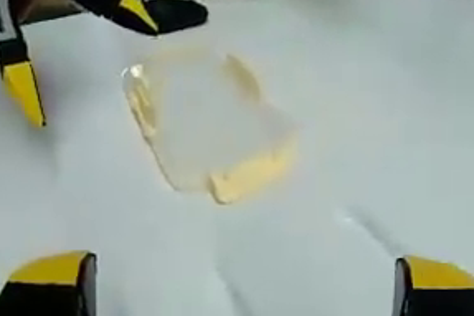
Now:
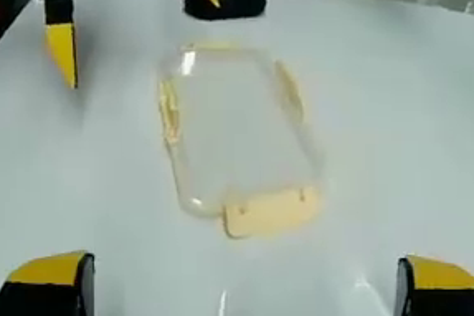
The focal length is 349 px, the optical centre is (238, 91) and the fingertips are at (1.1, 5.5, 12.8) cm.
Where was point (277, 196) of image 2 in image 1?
[253, 161]
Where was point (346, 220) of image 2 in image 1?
[319, 172]
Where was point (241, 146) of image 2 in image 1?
[213, 129]
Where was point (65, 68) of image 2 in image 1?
[27, 105]
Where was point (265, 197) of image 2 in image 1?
[242, 164]
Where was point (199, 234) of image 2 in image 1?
[188, 205]
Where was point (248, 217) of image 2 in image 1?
[231, 182]
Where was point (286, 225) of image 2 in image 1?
[267, 183]
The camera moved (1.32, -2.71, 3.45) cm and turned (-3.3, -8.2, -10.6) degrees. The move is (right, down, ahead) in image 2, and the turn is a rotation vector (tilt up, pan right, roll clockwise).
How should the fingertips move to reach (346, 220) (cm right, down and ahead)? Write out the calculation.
Same point in image 1: (319, 172)
Lens distortion: too large to triangulate
Depth ≈ 22.0 cm
Right of the camera ≈ 7.3 cm
Down from the camera ≈ 8.9 cm
Offset = (right, down, depth) - fingertips = (7.3, 8.9, 22.0) - (1.1, 5.5, 12.8) = (6.2, 3.4, 9.2) cm
Is that point where the fingertips would close? no
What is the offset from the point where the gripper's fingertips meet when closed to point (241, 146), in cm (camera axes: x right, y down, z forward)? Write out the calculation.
Same point in image 1: (213, 129)
Lens distortion: small
Corrected for the turn = (213, 129) rotated by (3.3, 8.2, 10.6) degrees = (258, 108)
Parallax in y = 108 - 146 = -38 px
Pixels from centre = 108 - 91 = 17 px
Depth = (focal length * move down - pixels from centre * move ahead) / parallax = (349 * (-2.71) - 17 * 3.45) / (-38) = (-945.79 - 58.65) / (-38) = -1004.44 / (-38) = 26.4 cm
Right of the camera = (x - centre x) * depth / focal length = (241 - 238) * 26.4 / 349 = 0.2 cm
Down from the camera = (y - centre y) * depth / focal length = (146 - 91) * 26.4 / 349 = 4.2 cm
Offset = (right, down, depth) - fingertips = (0.2, 4.2, 26.4) - (1.1, 5.5, 12.8) = (-0.9, -1.3, 13.6) cm
Is that point where the fingertips would close? no
